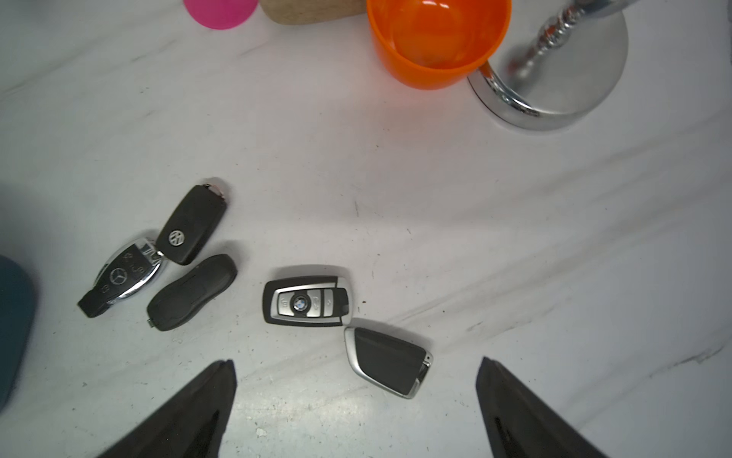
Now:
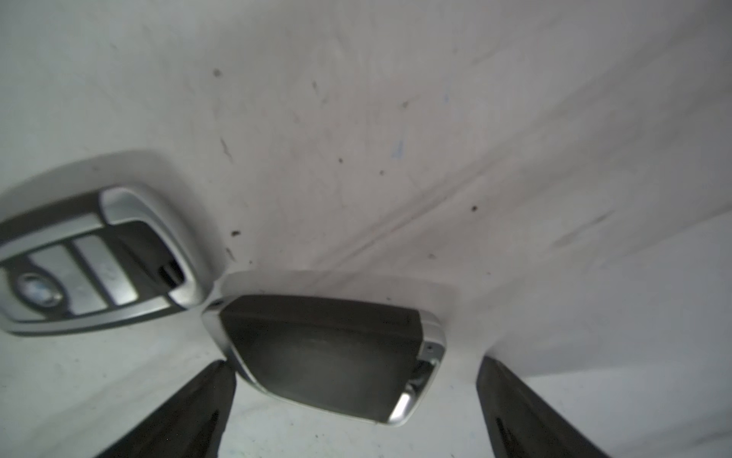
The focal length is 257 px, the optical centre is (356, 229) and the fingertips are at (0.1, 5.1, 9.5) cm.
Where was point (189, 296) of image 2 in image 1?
[346, 320]
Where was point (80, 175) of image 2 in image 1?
[318, 269]
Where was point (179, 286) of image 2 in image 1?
[345, 315]
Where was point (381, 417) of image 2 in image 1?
[404, 393]
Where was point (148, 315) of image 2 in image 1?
[330, 323]
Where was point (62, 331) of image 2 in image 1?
[294, 322]
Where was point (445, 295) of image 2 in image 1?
[433, 344]
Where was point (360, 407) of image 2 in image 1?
[396, 388]
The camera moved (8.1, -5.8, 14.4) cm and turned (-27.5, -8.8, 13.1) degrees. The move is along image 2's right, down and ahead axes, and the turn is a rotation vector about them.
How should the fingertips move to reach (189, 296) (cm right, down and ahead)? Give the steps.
In image 1: (346, 320)
Lens distortion: small
Without the rotation = (346, 320) rotated by (27.5, 8.8, -13.1) degrees = (392, 189)
Disparity in x = 392 - 189 = 203 px
Pixels from centre = 392 - 356 = 36 px
Depth = (focal length * move right - pixels from centre * move ahead) / disparity = (257 * 8.1 - 36 * 14.4) / 203 = (2081.7 - 518.4) / 203 = 1563.3 / 203 = 7.7 cm
Right of the camera = (x - centre x) * depth / focal length = (189 - 356) * 7.7 / 257 = -5.0 cm
Down from the camera = (y - centre y) * depth / focal length = (296 - 229) * 7.7 / 257 = 2.0 cm
Offset = (right, down, depth) - fingertips = (-5.0, 2.0, 7.7) - (0.1, 5.1, 9.5) = (-5.1, -3.1, -1.8) cm
Between the fingers? no
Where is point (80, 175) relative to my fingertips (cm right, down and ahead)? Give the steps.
In image 1: (318, 269)
Lens distortion: small
Without the rotation = (318, 269) rotated by (27.5, 8.8, -13.1) degrees = (353, 147)
Disparity in x = 353 - 80 = 273 px
Pixels from centre = 353 - 356 = -3 px
Depth = (focal length * move right - pixels from centre * move ahead) / disparity = (257 * 8.1 - (-3) * 14.4) / 273 = (2081.7 - (-43.2)) / 273 = 2124.9 / 273 = 7.8 cm
Right of the camera = (x - centre x) * depth / focal length = (80 - 356) * 7.8 / 257 = -8.4 cm
Down from the camera = (y - centre y) * depth / focal length = (175 - 229) * 7.8 / 257 = -1.6 cm
Offset = (right, down, depth) - fingertips = (-8.4, -1.6, 7.8) - (0.1, 5.1, 9.5) = (-8.5, -6.7, -1.7) cm
Between the fingers? no
